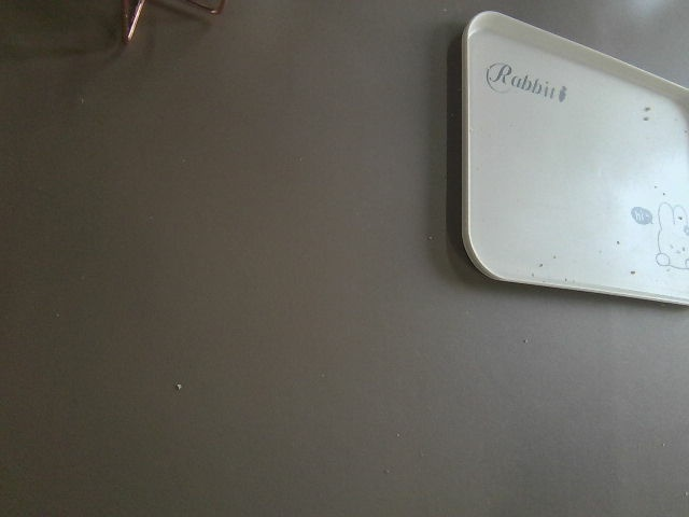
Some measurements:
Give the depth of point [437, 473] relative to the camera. ~32.9 cm
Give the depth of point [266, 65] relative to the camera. ~32.9 cm
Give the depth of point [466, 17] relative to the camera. ~40.8 cm
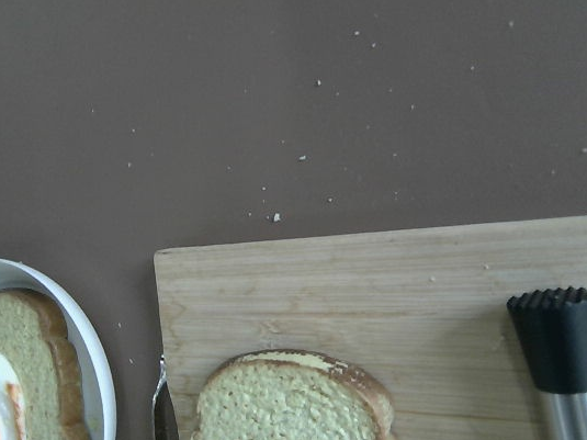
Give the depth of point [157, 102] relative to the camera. ~31.3 cm
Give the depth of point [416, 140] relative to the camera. ~25.2 cm
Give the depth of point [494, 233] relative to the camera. ~22.5 cm
